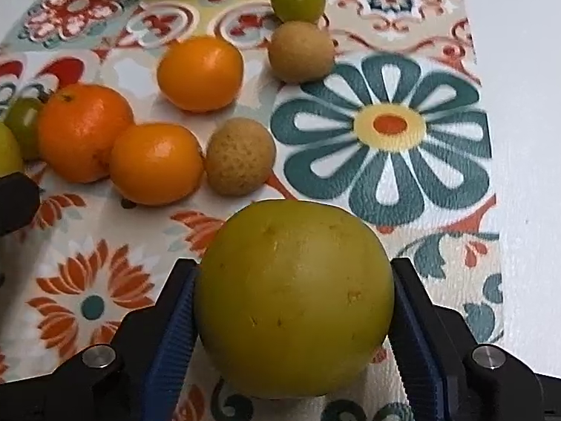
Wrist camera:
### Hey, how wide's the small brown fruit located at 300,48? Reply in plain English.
Close to 1.1 inches.

